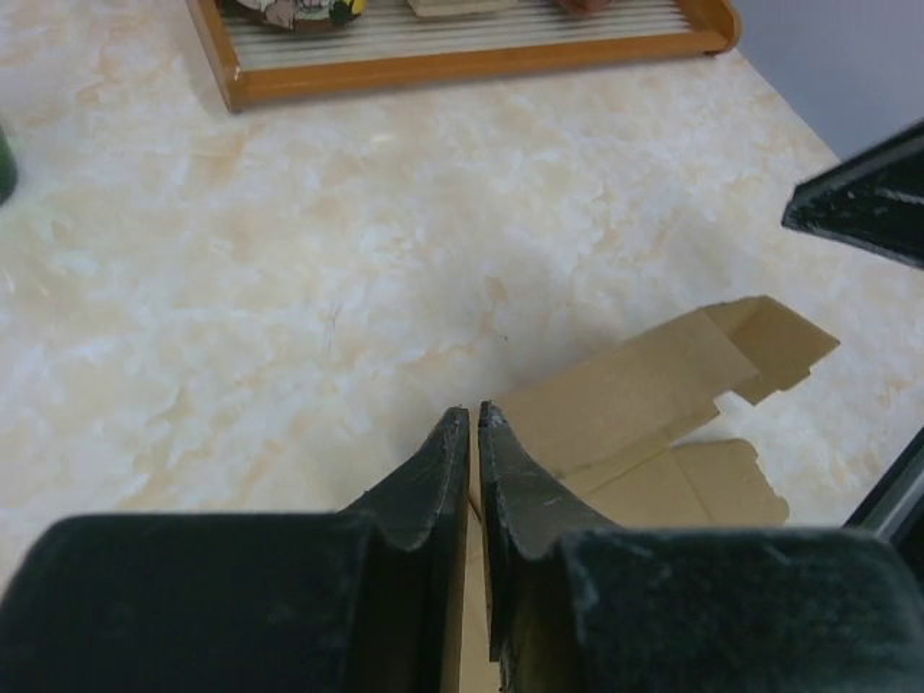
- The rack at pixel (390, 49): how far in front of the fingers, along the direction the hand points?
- Around 38.4 centimeters
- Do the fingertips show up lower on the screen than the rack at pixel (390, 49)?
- Yes
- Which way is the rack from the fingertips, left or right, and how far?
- 6.7 centimeters to the left
